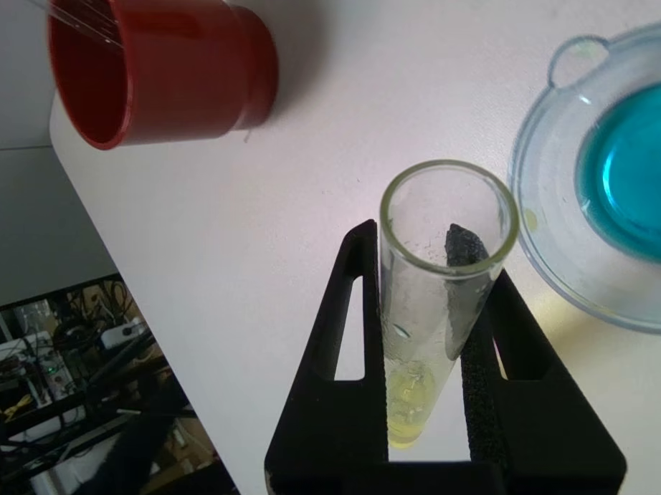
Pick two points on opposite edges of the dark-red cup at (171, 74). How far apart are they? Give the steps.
Real size ≈ 11.4 cm
Endpoints: (54, 74), (277, 74)
Size in the image = 277 - 54 = 223 px
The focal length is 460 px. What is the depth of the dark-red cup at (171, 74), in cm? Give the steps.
Depth = focal length × real size / size in the image = 460 × 11.4 / 223 = 23.5 cm
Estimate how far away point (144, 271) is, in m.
0.435
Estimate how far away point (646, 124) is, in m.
0.164
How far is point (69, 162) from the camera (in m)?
0.480
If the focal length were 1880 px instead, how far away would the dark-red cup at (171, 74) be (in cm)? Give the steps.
Depth = focal length × real size / size in the image = 1880 × 11.4 / 223 = 96.1 cm
